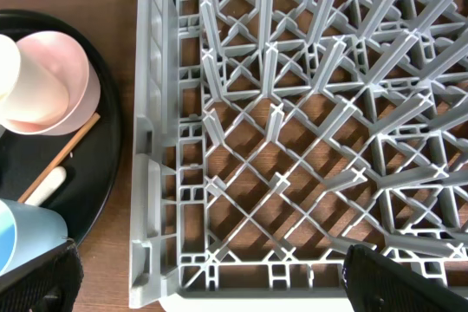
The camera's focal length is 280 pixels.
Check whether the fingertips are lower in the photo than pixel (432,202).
Yes.
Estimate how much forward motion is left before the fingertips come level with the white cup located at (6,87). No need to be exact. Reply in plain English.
Along where the gripper points, the separation between its tips and the white cup located at (6,87) is 19 centimeters.
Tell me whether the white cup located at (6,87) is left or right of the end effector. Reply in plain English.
Aligning the TCP with the white cup located at (6,87) requires a shift to the left.
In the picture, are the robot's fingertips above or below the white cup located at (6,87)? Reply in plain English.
In the picture, the robot's fingertips are below the white cup located at (6,87).
